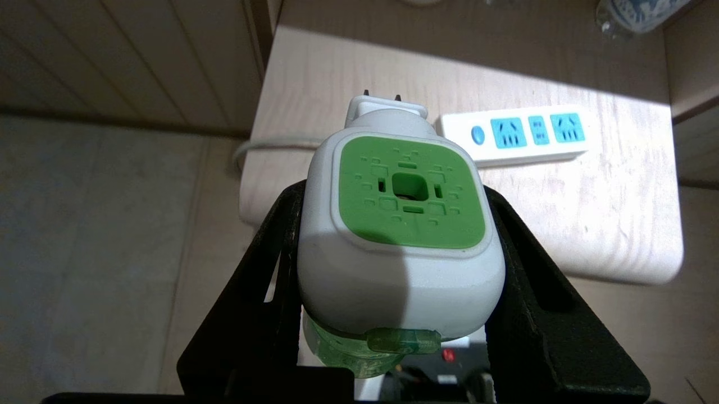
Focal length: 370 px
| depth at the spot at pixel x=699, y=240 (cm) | 124.0 |
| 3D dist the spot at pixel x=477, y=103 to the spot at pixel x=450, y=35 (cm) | 9.3 |
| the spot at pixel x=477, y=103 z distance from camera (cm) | 41.2 |
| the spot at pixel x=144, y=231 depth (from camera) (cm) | 103.4 |
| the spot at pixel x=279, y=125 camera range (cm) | 37.1 |
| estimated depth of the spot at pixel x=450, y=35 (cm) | 43.2 |
